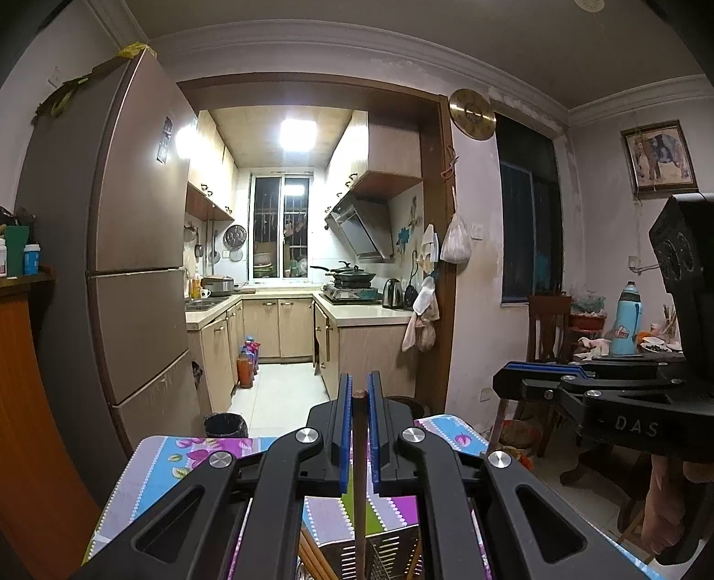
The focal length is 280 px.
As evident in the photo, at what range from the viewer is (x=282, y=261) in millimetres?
3453

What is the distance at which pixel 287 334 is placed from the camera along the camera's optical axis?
2972 millimetres

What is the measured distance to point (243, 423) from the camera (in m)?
1.320

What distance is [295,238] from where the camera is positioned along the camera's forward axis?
3487mm

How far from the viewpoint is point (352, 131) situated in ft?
6.329

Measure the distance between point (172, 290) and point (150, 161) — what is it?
491 mm

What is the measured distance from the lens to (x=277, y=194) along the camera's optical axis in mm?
3339

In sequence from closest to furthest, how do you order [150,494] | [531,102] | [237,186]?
1. [150,494]
2. [531,102]
3. [237,186]

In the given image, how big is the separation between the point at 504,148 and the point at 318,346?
222.2 centimetres

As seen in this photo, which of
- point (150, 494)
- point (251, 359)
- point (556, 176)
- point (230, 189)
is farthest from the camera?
point (230, 189)

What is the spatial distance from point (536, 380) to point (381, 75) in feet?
5.535

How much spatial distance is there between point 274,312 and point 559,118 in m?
3.362

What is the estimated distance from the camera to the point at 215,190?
2136mm

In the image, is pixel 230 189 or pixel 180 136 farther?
pixel 230 189

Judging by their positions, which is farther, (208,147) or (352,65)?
(208,147)

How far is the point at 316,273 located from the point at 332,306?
1.485 metres

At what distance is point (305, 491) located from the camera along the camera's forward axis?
63 mm

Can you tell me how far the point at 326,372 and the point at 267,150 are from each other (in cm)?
231.6

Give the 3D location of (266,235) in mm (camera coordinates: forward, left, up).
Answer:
(3364, 1132, 686)

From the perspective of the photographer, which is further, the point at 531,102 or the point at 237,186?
the point at 237,186

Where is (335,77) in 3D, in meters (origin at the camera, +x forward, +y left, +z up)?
(1.179, 0.112, 1.129)

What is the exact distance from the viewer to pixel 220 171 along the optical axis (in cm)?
223.2

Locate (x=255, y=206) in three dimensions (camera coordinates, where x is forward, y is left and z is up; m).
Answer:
(3.274, 1.269, 1.051)
